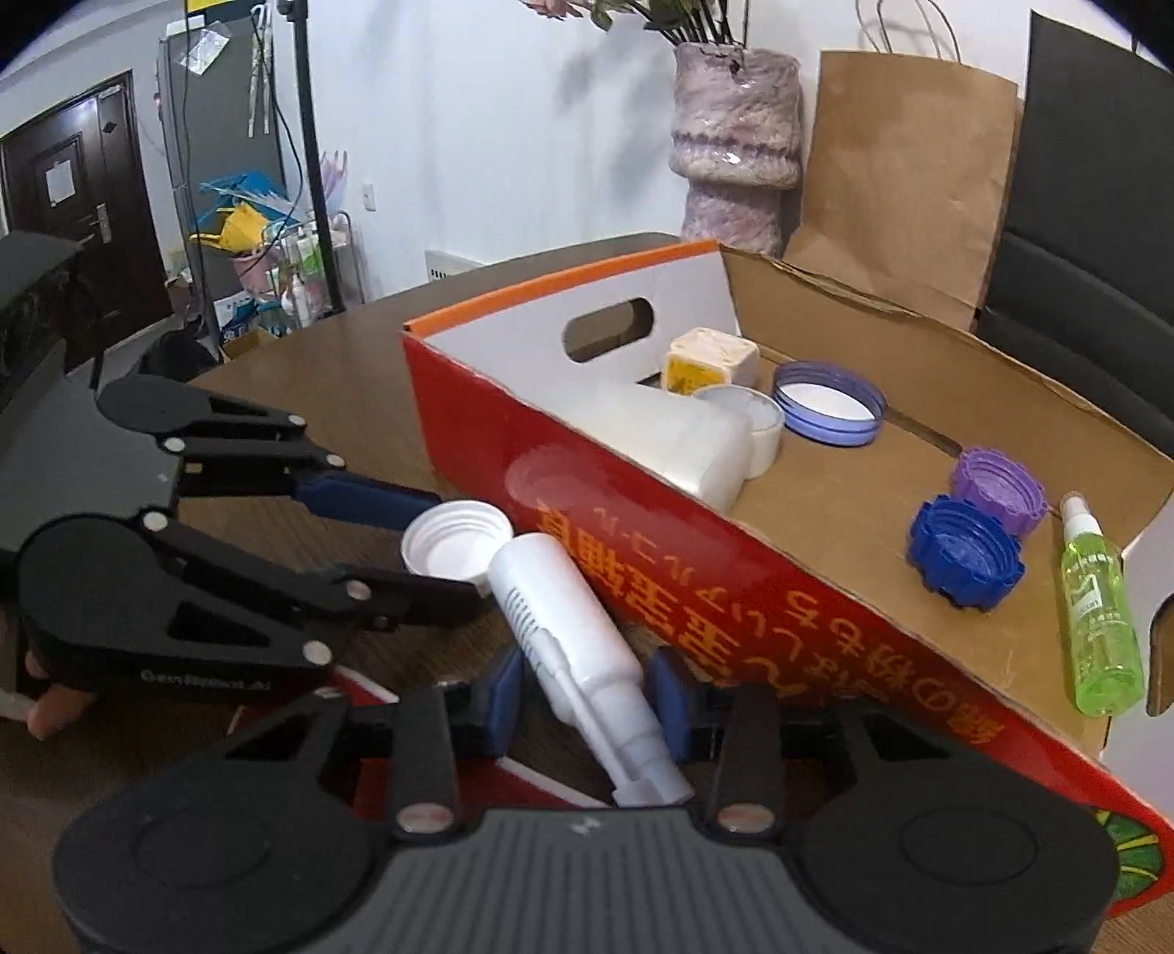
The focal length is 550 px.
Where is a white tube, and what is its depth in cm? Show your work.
Pixel: (588, 674)
Edges: (547, 697), (633, 652)
Apparent size = sqrt((633 - 547)^2 + (697 - 652)^2) = 97 px
True size: about 2.4 cm
Distance = focal length * true size / apparent size = 550 * 2.4 / 97 = 13.6 cm
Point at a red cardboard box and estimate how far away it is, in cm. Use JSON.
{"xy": [797, 591], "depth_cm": 11.3}
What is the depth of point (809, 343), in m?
0.31
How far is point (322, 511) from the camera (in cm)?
18.0
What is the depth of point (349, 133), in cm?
120.4
